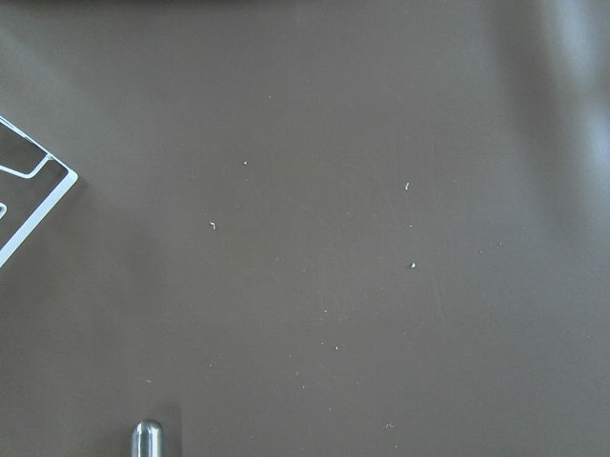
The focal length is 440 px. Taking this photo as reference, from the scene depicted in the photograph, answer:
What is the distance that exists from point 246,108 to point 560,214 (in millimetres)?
301

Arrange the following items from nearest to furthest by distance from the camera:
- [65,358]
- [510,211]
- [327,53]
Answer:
[65,358] → [510,211] → [327,53]

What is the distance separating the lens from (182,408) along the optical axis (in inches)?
14.10

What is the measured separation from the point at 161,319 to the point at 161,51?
248 mm

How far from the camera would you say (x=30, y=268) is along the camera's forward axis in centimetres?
37.7

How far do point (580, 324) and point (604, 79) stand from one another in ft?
0.775

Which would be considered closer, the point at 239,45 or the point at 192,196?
the point at 192,196

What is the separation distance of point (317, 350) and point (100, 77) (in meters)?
0.318

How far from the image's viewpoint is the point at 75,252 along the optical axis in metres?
0.380

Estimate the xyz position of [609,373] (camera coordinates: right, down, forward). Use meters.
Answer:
(0.256, 0.120, 0.372)

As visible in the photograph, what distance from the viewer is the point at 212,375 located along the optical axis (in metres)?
0.363

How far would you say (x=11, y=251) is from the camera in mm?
377

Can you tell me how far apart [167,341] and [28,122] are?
0.779 feet

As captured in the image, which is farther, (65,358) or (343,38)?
(343,38)

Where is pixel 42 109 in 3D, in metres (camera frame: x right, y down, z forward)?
(-0.240, -0.111, 0.404)

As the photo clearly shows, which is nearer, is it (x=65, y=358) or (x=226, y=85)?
(x=65, y=358)

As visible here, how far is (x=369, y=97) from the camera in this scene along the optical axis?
0.414 m

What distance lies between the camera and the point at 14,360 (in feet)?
1.187

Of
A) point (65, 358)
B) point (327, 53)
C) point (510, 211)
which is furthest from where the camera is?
point (327, 53)

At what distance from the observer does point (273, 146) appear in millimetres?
403

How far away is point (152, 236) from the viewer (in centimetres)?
38.4

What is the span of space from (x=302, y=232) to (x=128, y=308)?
16.0 centimetres

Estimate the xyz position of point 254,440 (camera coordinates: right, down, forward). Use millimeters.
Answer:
(-41, 168, 355)
